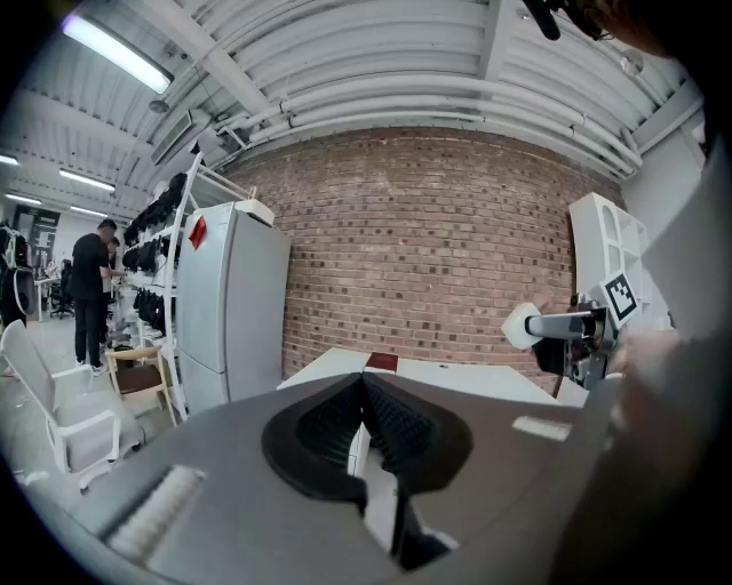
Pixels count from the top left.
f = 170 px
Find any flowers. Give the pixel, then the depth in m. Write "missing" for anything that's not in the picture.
missing

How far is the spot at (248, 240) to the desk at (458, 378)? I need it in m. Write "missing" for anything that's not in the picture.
About 1.365 m apart.

